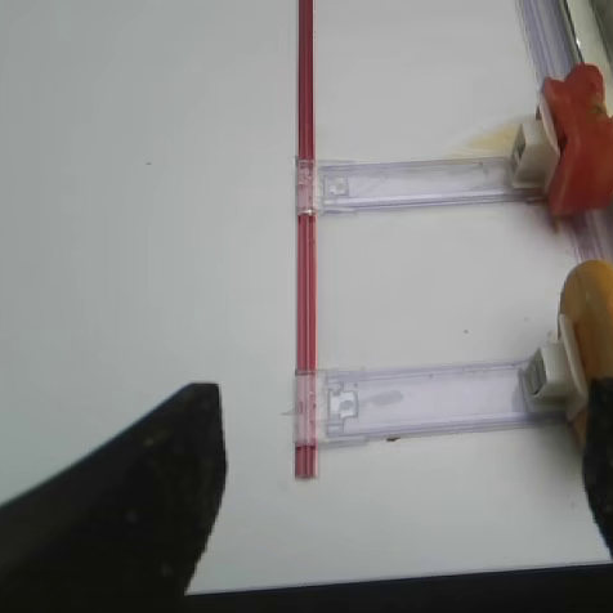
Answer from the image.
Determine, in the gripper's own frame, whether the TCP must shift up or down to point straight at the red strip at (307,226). You'd move down.
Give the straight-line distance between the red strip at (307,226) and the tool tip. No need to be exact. I estimate 27 centimetres.
